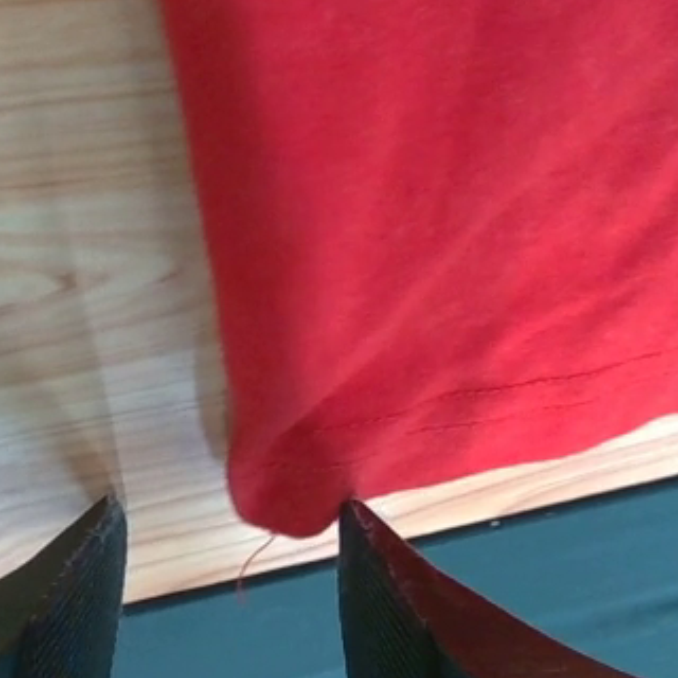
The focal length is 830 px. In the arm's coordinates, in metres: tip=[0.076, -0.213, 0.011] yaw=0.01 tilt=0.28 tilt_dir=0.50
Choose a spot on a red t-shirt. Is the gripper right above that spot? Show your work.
Red t-shirt: pixel (547, 157)
Going straight down, the gripper lands at: (226, 515)
Error right in the image ≈ 0.047 m
Error up in the image ≈ 0.064 m
Image right, in the arm's axes = (cos(yaw), sin(yaw)) = (cos(0.01), sin(0.01)) = (1.000, 0.010)
Image up, in the arm's axes = (-sin(yaw), cos(yaw)) = (-0.010, 1.000)
Move = error right * image right + error up * image up = 0.047 * (1.000, 0.010) + 0.064 * (-0.010, 1.000) = (0.046, 0.064) m
Goal = tip + move = (0.076, -0.213) + (0.046, 0.064) = (0.122, -0.149) m
Distance to move = sqrt(0.046^2 + 0.064^2) = 0.079 m
Lined up (within 0.02 m)? 0.079 >= 0.02, so no
